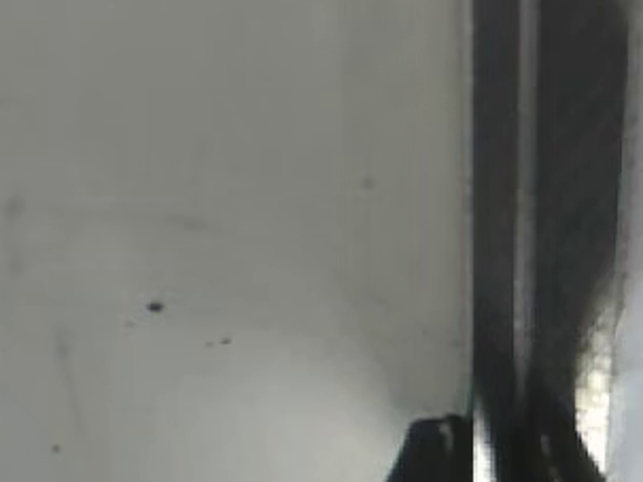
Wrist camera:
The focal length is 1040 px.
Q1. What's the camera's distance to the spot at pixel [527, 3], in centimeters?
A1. 10.3

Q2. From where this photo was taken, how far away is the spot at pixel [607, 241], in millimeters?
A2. 112

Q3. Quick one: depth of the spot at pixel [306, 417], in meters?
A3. 0.125

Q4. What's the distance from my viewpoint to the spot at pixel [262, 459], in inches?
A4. 5.0

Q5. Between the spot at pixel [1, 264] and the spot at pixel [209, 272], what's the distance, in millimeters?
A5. 22

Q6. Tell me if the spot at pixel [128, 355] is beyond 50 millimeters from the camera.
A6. yes

